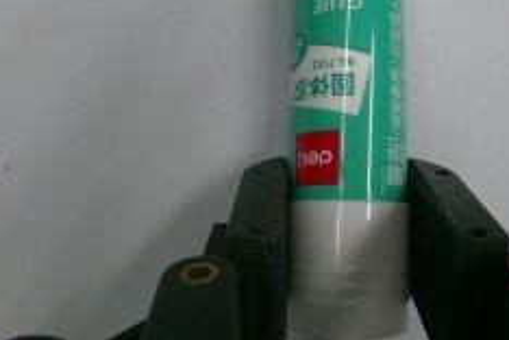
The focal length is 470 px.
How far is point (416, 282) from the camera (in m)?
0.08
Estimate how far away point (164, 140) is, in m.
0.12
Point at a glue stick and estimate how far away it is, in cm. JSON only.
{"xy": [346, 166], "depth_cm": 8.2}
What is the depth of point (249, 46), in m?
0.12
